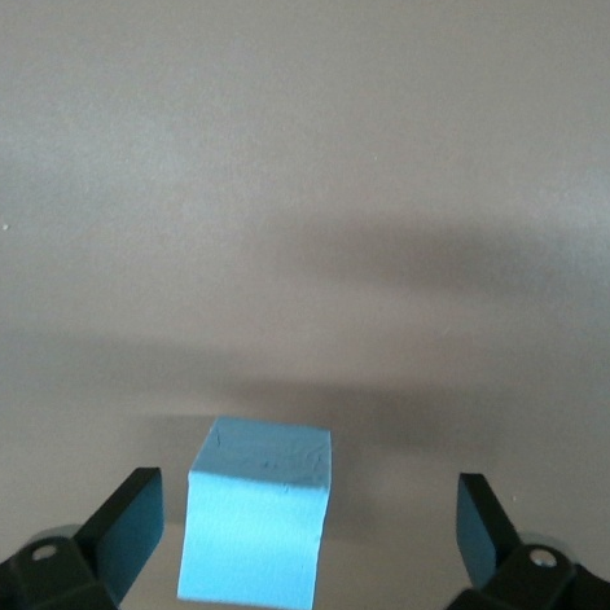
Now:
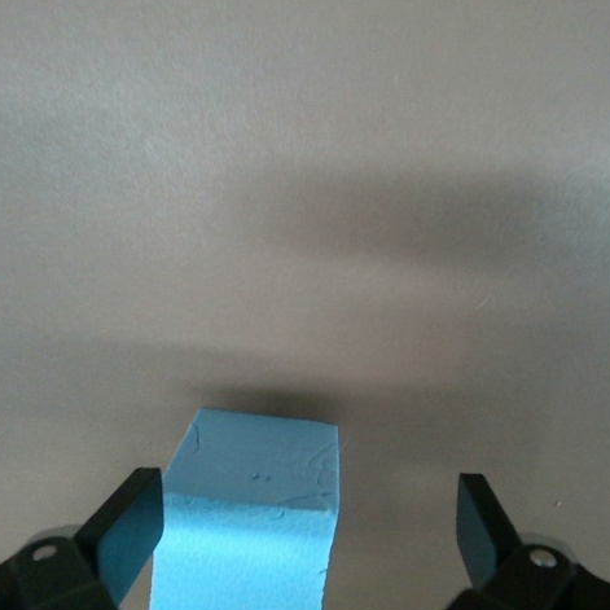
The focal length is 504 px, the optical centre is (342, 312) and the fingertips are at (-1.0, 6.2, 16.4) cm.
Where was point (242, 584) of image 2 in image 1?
[255, 548]
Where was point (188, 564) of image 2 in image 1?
[213, 530]
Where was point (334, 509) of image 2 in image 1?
[326, 489]
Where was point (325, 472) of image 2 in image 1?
[320, 462]
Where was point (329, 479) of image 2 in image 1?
[323, 468]
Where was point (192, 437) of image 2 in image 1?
[214, 436]
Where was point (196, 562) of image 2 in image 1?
[219, 529]
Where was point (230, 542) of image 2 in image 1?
[246, 513]
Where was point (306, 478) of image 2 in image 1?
[305, 466]
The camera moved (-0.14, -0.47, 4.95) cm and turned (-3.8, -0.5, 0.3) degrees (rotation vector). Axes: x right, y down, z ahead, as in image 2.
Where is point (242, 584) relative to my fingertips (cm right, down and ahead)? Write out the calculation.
In image 1: (255, 548)
Lens distortion: small
Corrected for the turn = (255, 548) rotated by (3.8, 0.5, -0.3) degrees = (263, 509)
Parallax in y = 509 - 584 = -75 px
Pixels from centre = 509 - 312 = 197 px
Depth = (focal length * move down - pixels from centre * move ahead) / parallax = (504 * (-0.47) - 197 * 4.95) / (-75) = (-236.88 - 975.15) / (-75) = -1212.03 / (-75) = 16.2 cm
Right of the camera = (x - centre x) * depth / focal length = (242 - 342) * 16.2 / 504 = -3.2 cm
Down from the camera = (y - centre y) * depth / focal length = (584 - 312) * 16.2 / 504 = 8.7 cm
Offset = (right, down, depth) - fingertips = (-3.2, 8.7, 16.2) - (-1.0, 6.2, 16.4) = (-2.2, 2.5, -0.2) cm
Is that point where the fingertips would close? no
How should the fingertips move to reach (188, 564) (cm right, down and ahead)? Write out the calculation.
In image 1: (213, 530)
Lens distortion: small
Corrected for the turn = (213, 530) rotated by (3.8, 0.5, -0.3) degrees = (222, 492)
Parallax in y = 492 - 564 = -72 px
Pixels from centre = 492 - 312 = 180 px
Depth = (focal length * move down - pixels from centre * move ahead) / parallax = (504 * (-0.47) - 180 * 4.95) / (-72) = (-236.88 - 891) / (-72) = -1127.88 / (-72) = 15.7 cm
Right of the camera = (x - centre x) * depth / focal length = (188 - 342) * 15.7 / 504 = -4.8 cm
Down from the camera = (y - centre y) * depth / focal length = (564 - 312) * 15.7 / 504 = 7.8 cm
Offset = (right, down, depth) - fingertips = (-4.8, 7.8, 15.7) - (-1.0, 6.2, 16.4) = (-3.8, 1.6, -0.7) cm
Is that point where the fingertips would close? maybe
